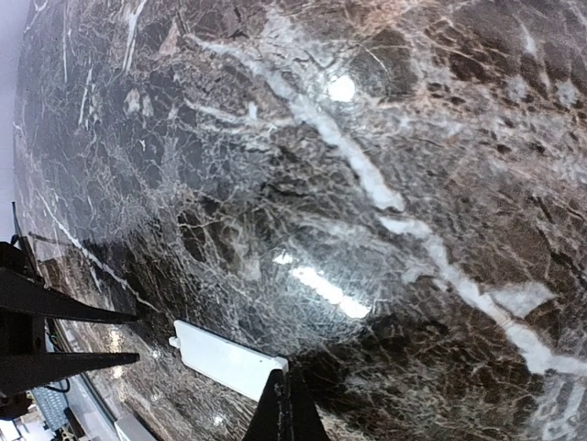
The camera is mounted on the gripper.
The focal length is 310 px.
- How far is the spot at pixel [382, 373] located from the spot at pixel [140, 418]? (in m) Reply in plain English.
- The distance from the spot at pixel [382, 373] to the spot at pixel [140, 418] is 0.23 meters.
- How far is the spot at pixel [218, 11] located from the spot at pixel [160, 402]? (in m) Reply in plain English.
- The distance from the spot at pixel [218, 11] to the spot at pixel [160, 402] is 0.21 meters.
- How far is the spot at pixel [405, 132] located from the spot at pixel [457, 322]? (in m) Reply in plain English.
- The distance from the spot at pixel [405, 132] to the spot at pixel [457, 322] is 0.04 meters.
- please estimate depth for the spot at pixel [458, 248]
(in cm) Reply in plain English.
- From the lens, the spot at pixel [458, 248] is about 6 centimeters away.
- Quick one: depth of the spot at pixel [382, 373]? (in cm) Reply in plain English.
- Relative to the camera, the spot at pixel [382, 373] sits at a depth of 8 centimeters.
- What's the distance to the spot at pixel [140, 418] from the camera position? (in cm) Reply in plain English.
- The range from the camera to the spot at pixel [140, 418] is 21 centimeters.
